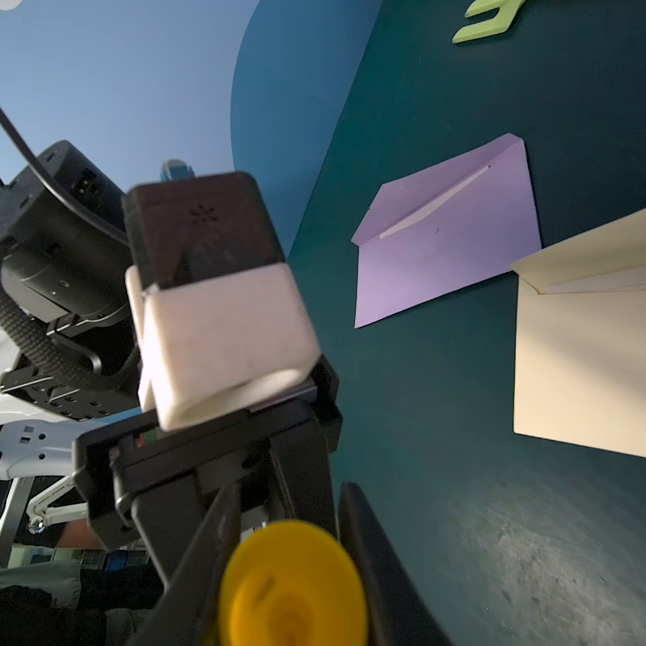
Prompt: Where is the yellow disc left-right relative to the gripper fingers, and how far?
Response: The lateral move that lines the hand up with the yellow disc is 0.1 inches left.

